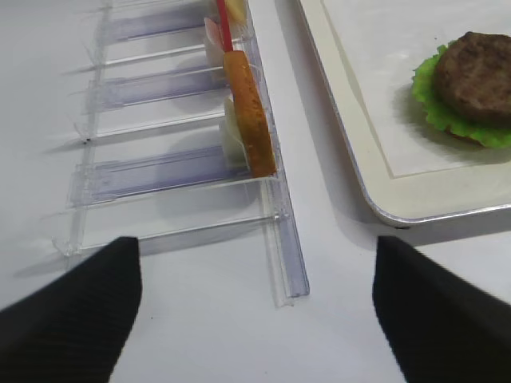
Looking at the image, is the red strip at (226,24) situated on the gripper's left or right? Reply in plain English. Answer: Relative to the end effector, the red strip at (226,24) falls on the left.
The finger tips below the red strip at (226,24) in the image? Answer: Yes.
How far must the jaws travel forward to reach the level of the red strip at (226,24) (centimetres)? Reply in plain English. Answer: Ignoring sideways offset, the red strip at (226,24) is ahead of the fingertips along the tool axis by 29.1 centimetres.
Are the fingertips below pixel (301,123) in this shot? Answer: Yes.
